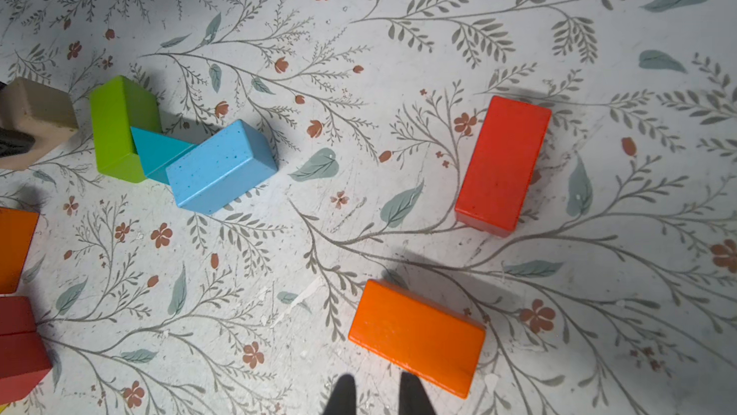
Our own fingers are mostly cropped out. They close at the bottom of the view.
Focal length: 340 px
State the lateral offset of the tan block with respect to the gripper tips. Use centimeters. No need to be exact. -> 23 cm left
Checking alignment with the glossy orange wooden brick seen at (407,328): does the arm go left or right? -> right
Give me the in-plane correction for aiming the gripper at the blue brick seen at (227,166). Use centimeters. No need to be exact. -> 9 cm left; 2 cm up
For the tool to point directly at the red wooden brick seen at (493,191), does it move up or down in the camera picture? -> up
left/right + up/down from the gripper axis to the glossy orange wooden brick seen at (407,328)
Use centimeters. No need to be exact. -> 1 cm right; 3 cm down
